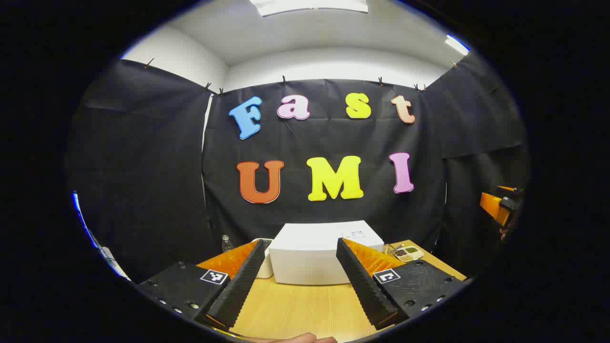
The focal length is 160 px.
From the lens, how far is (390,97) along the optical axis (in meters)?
0.912

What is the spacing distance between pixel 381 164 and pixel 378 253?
897 millimetres

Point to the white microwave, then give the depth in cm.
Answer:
(324, 252), 42.2 cm

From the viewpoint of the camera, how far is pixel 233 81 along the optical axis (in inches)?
39.84

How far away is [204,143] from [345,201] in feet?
3.373

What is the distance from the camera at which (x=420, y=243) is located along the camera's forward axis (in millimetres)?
758

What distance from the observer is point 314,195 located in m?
0.886

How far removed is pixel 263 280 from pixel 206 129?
109.6cm

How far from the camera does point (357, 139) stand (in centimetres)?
90.4

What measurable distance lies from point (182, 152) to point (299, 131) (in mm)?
759

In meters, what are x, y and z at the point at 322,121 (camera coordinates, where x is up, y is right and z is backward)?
(0.381, 0.126, -0.920)

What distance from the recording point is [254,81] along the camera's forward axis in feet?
3.302

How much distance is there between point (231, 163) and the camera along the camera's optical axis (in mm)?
905

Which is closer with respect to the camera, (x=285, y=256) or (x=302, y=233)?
(x=285, y=256)

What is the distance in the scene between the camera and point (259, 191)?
0.893 metres

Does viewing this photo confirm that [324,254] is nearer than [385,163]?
Yes

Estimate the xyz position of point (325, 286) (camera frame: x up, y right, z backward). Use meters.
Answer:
(-0.506, 0.089, -0.445)

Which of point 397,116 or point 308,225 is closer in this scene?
point 308,225
